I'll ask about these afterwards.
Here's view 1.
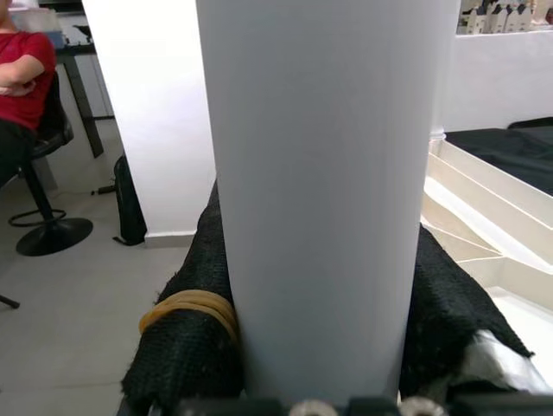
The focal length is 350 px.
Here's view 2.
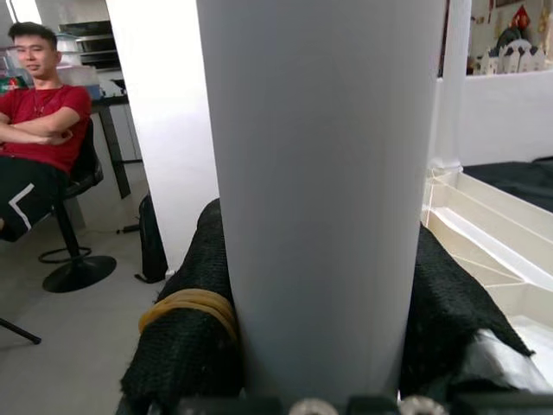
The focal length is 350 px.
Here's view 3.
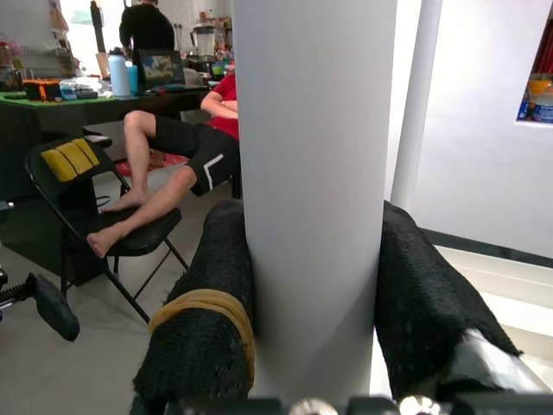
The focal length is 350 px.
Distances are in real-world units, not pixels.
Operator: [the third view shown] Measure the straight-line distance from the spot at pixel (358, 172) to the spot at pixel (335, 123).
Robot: 0.4 inches
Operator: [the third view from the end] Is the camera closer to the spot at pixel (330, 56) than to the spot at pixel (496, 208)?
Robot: yes
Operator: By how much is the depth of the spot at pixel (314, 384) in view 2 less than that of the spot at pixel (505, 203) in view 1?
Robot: 12.6 inches
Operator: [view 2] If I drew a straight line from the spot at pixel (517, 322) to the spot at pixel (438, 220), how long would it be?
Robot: 6.3 inches
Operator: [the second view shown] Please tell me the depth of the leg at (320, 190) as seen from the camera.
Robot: 2.2 inches
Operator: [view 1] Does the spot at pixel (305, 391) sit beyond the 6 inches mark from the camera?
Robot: no
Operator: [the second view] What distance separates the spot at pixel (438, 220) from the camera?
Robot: 16.7 inches
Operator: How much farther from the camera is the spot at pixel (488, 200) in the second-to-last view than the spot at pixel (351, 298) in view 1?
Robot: 15.9 inches
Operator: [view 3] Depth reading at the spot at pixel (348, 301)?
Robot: 2.8 inches
